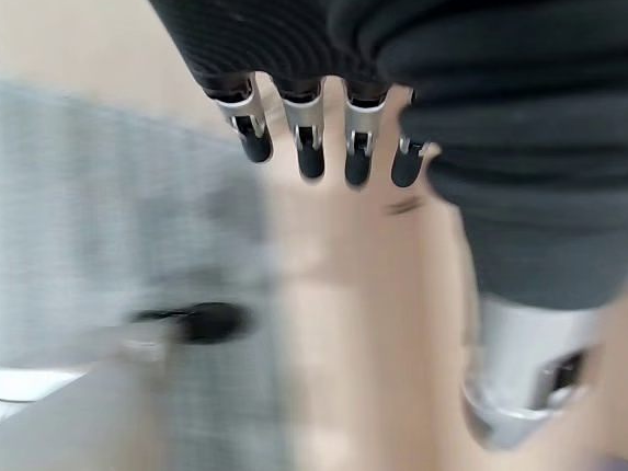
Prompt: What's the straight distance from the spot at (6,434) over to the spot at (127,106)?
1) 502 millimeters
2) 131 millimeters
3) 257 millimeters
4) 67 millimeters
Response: 1

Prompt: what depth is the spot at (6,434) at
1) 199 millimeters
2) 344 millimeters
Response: 1

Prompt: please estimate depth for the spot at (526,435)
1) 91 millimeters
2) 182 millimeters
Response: 1

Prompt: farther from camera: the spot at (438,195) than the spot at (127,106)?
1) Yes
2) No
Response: 2

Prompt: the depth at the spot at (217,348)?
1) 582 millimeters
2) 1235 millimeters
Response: 1

